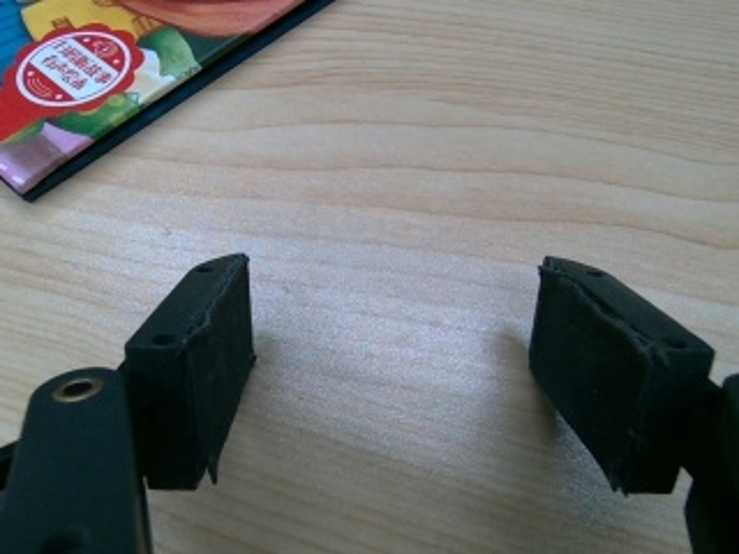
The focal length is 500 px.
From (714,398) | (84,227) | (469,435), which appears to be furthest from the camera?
(84,227)

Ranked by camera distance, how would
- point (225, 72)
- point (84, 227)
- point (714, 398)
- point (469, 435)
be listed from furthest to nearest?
point (225, 72) → point (84, 227) → point (469, 435) → point (714, 398)

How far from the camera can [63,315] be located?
10.8cm

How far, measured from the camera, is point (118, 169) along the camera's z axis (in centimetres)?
12.9

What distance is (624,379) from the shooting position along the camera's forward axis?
0.067m

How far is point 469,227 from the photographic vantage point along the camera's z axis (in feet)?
0.407

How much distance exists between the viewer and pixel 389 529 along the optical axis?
3.57 inches

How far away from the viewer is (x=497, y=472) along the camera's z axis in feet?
0.316

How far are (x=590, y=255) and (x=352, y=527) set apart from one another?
81 mm

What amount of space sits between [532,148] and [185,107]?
0.097m

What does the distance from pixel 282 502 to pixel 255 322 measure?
0.122ft

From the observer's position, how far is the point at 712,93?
151 millimetres

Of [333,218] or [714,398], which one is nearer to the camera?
[714,398]

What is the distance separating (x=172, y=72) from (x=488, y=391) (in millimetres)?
115

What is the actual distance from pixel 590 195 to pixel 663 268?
2.5 centimetres

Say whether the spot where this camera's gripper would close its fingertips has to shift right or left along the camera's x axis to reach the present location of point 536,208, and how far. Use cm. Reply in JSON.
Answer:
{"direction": "right", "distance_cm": 3.7}

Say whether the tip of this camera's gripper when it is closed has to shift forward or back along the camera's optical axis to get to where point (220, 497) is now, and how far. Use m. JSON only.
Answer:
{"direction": "back", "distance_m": 0.021}

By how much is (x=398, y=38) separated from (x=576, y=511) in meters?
0.138

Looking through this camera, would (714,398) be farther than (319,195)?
No

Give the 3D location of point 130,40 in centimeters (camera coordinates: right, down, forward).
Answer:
(-6.8, -6.8, 14.0)

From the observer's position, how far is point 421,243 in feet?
0.397

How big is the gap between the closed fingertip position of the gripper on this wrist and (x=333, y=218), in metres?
0.028

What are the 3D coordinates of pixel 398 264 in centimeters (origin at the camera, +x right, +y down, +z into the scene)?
(0.7, -0.3, 11.8)

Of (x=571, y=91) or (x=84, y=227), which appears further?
(x=571, y=91)

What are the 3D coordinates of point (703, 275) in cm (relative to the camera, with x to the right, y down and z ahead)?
(7.8, 0.0, 12.0)

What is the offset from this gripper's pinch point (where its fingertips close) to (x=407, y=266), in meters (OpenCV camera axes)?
(0.004, -0.009, 0.005)

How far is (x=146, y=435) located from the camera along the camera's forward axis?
0.219 ft
